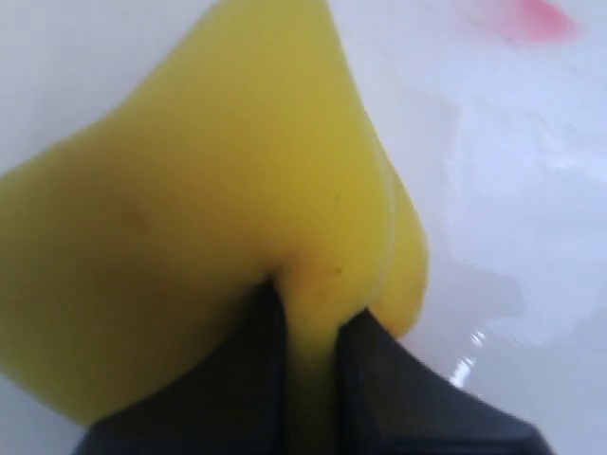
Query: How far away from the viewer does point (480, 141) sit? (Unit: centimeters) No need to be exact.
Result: ~14 centimeters.
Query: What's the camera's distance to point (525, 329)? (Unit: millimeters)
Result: ~143 millimeters.
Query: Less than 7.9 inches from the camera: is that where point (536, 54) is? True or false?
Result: True.
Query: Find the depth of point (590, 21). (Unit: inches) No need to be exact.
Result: ~5 inches.
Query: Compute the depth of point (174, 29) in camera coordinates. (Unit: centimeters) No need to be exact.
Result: ~14 centimeters.
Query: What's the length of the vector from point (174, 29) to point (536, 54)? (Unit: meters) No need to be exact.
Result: ~0.10 meters.
